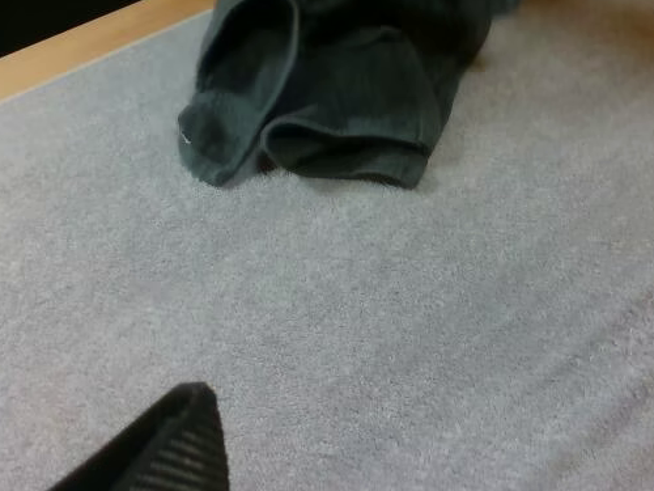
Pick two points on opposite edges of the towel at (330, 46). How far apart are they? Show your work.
True size ≈ 21.5 cm
Edge pixels: (202, 46), (481, 46)
Size in the image = 481 − 202 = 279 px
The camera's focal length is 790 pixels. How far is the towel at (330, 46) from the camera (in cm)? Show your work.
Distance from the camera = focal length × true size ÷ size in the image = 790 × 21.5 ÷ 279 = 60.9 cm
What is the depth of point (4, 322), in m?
0.465
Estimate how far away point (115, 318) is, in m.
0.469
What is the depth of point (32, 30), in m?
0.670
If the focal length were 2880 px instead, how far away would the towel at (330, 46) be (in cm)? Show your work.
Distance from the camera = focal length × true size ÷ size in the image = 2880 × 21.5 ÷ 279 = 221.9 cm
